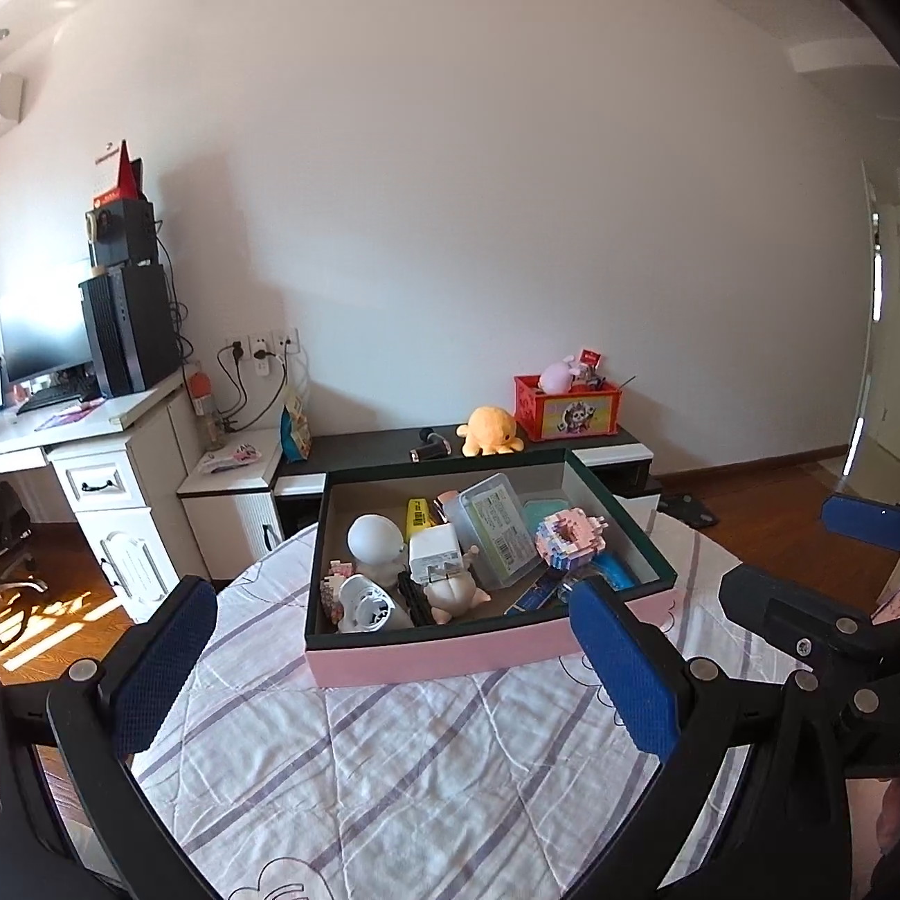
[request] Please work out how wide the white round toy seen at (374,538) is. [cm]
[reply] 4.2
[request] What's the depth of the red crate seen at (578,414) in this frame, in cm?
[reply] 129.2
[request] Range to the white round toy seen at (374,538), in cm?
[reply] 33.8
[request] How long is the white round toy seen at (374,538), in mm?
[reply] 66
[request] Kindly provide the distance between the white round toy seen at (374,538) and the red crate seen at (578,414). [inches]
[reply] 45.6
